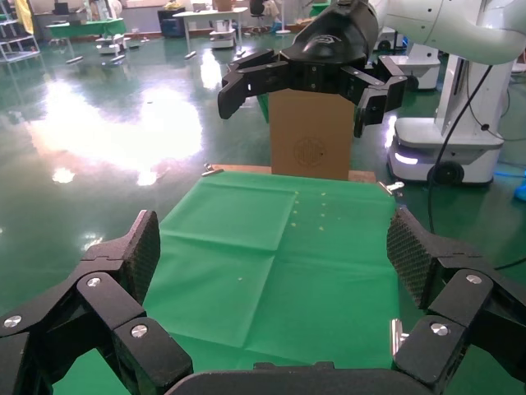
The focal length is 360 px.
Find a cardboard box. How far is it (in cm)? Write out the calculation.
Position in the image: (311, 123)
Edge pixels: (270, 131), (353, 137)
Apparent size = sqrt((353 - 270)**2 + (137 - 131)**2) = 83 px
Physical size ~ 38.6 cm
Distance from the camera = focal length * physical size / apparent size = 360 * 38.6 / 83 = 167.4 cm
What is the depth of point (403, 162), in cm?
207.8
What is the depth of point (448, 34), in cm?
46.3
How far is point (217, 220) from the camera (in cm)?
93.2
